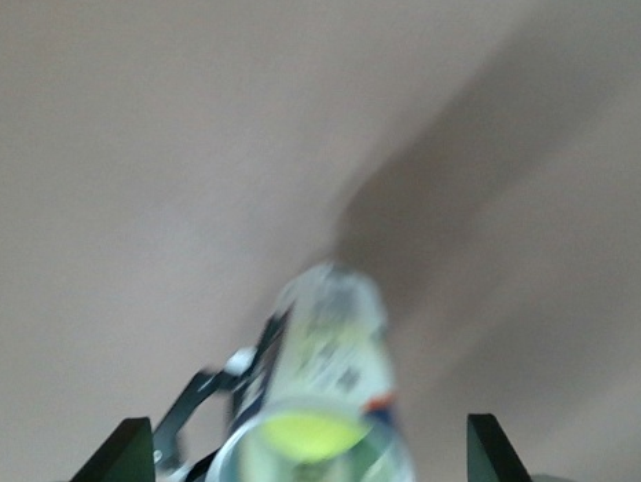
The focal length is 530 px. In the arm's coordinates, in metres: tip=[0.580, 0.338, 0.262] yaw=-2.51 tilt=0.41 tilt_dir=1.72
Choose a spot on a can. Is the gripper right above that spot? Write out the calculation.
Can: pixel (310, 479)
Going straight down, the gripper lands at: (397, 149)
Error right in the image ≈ -0.022 m
Error up in the image ≈ -0.120 m
Image right, in the arm's axes = (cos(yaw), sin(yaw)) = (cos(-2.51), sin(-2.51)) = (-0.807, -0.590)
Image up, in the arm's axes = (-sin(yaw), cos(yaw)) = (0.590, -0.807)
Move = error right × image right + error up × image up = -0.022 × (-0.807, -0.590) + (-0.120) × (0.590, -0.807) = (-0.053, 0.110) m
New position = tip + move = (0.580, 0.338) + (-0.053, 0.110) = (0.527, 0.448) m
Distance to move = √((-0.053)² + 0.110²) = 0.122 m
Lined up (within 0.02 m)? 0.122 ≥ 0.02, so no
